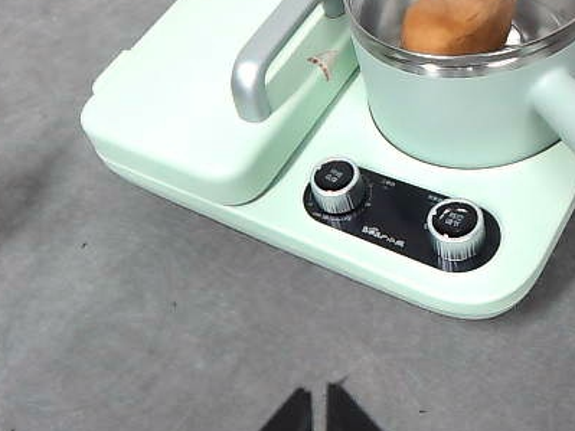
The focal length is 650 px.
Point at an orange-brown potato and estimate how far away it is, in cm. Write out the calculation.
Pixel: (463, 13)
Endpoints: (408, 9), (513, 9)
Size in the image = 513 - 408 = 105 px
Physical size ≈ 6.4 cm
Depth = focal length × physical size / size in the image = 650 × 6.4 / 105 = 39.6 cm
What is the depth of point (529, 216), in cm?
39.3
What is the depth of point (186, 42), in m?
0.501
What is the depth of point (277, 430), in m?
0.103
